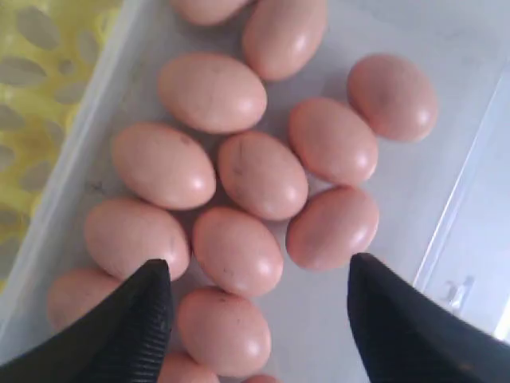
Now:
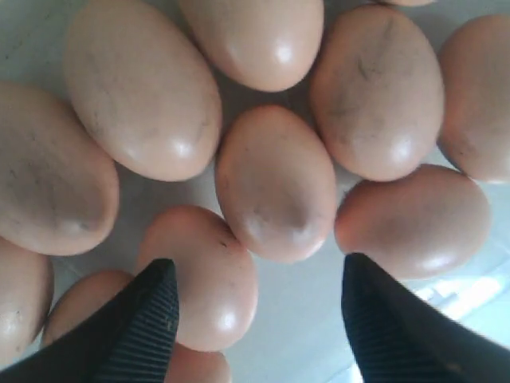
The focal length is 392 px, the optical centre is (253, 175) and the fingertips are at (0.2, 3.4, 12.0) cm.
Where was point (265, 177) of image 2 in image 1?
[220, 249]
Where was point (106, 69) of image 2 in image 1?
[109, 242]
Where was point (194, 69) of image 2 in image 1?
[153, 216]
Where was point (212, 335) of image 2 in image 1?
[245, 361]
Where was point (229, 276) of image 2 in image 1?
[235, 316]
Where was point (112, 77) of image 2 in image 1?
[114, 246]
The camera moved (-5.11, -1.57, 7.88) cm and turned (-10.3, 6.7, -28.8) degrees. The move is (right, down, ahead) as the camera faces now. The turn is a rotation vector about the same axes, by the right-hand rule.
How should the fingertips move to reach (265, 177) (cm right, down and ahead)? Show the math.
Same point in image 1: (220, 249)
Lens distortion: small
With the camera's turn undone = (220, 249) rotated by (10.3, -6.7, 28.8) degrees = (161, 145)
Disparity in x = 161 - 265 = -104 px
Pixels from centre = 161 - 253 = -92 px
Depth = (focal length * move right - pixels from centre * move ahead) / disparity = (392 * (-5.11) - (-92) * 7.88) / (-104) = (-2003.12 - (-724.96)) / (-104) = -1278.16 / (-104) = 12.3 cm
Right of the camera = (x - centre x) * depth / focal length = (265 - 253) * 12.3 / 392 = 0.4 cm
Down from the camera = (y - centre y) * depth / focal length = (177 - 175) * 12.3 / 392 = 0.1 cm
Offset = (right, down, depth) - fingertips = (0.4, 0.1, 12.3) - (0.2, 3.4, 12.0) = (0.2, -3.3, 0.3) cm
Would the fingertips close on that exact spot? no
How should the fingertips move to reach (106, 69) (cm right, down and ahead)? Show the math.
Same point in image 1: (109, 242)
Lens distortion: small
With the camera's turn undone = (109, 242) rotated by (10.3, -6.7, 28.8) degrees = (58, 82)
Disparity in x = 58 - 106 = -48 px
Pixels from centre = 58 - 253 = -195 px
Depth = (focal length * move right - pixels from centre * move ahead) / disparity = (392 * (-5.11) - (-195) * 7.88) / (-48) = (-2003.12 - (-1536.6)) / (-48) = -466.52 / (-48) = 9.7 cm
Right of the camera = (x - centre x) * depth / focal length = (106 - 253) * 9.7 / 392 = -3.6 cm
Down from the camera = (y - centre y) * depth / focal length = (69 - 175) * 9.7 / 392 = -2.6 cm
Offset = (right, down, depth) - fingertips = (-3.6, -2.6, 9.7) - (0.2, 3.4, 12.0) = (-3.8, -6.0, -2.3) cm
Would the fingertips close on that exact spot? no
